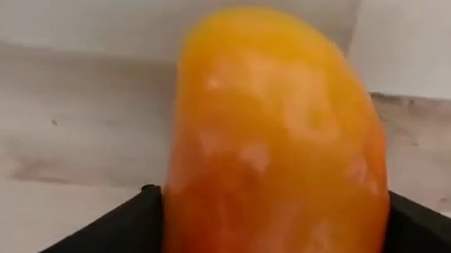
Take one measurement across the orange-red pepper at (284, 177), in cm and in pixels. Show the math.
Physical size ≈ 5.3 cm
Edge pixels: (168, 172), (387, 183)
Size in pixels = √((387 - 168)² + (183 - 172)²) = 219 px
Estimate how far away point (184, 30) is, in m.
0.113
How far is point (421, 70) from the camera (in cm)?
11.9
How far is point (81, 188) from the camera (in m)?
0.140
